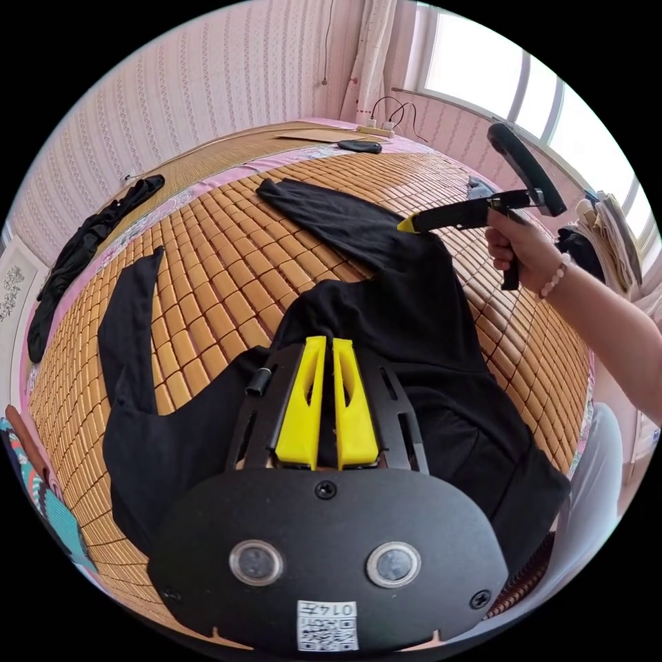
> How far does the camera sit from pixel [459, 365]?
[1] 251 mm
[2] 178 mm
2
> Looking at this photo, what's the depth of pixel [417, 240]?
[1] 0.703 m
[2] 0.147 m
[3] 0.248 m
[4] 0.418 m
3
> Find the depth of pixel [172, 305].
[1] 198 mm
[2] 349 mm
1
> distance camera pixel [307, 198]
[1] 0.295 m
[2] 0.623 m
1
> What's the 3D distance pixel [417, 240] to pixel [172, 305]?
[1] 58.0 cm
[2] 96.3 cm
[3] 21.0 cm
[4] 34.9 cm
4
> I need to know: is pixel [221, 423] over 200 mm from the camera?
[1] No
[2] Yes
1
